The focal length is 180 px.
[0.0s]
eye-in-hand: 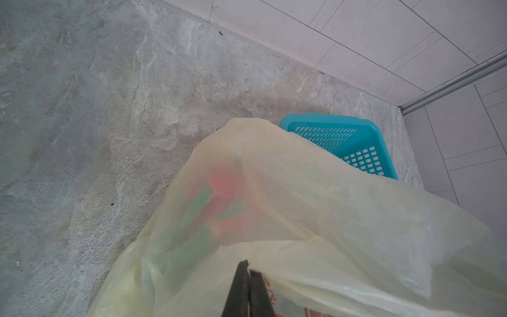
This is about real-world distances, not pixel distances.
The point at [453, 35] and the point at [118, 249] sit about 83.1 centimetres from each other.
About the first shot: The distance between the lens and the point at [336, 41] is 46.0 centimetres.
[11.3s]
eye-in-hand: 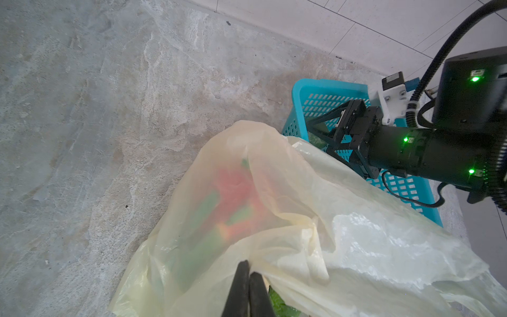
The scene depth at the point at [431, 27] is 42.7 centimetres.
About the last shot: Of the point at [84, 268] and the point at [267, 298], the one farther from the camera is the point at [84, 268].
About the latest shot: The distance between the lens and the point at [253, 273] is 8.1 centimetres.
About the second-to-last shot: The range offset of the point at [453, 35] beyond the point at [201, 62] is 9.5 centimetres.
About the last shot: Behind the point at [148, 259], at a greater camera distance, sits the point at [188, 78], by 9.1 centimetres.
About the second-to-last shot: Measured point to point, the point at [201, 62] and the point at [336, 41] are 35.9 centimetres apart.
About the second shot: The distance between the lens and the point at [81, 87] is 26.0 centimetres.
